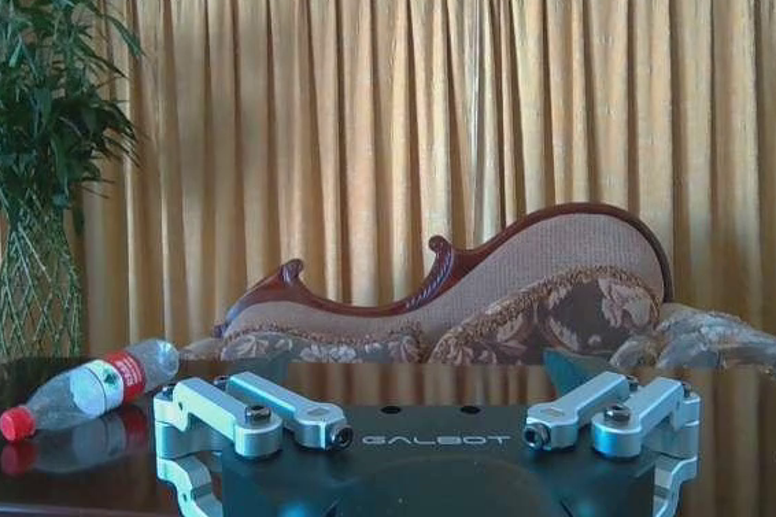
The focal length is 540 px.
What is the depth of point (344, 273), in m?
2.609
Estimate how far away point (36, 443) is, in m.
0.561
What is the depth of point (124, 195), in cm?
274.8
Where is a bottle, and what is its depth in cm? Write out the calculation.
Position in the image: (88, 390)
Opposite edges: (78, 366), (99, 416)
Apparent span = √((99 - 78)² + (416 - 366)²) = 54 px
Actual span ≈ 6.5 cm
Depth = focal length × actual span / apparent span = 540 × 6.5 / 54 = 65.0 cm
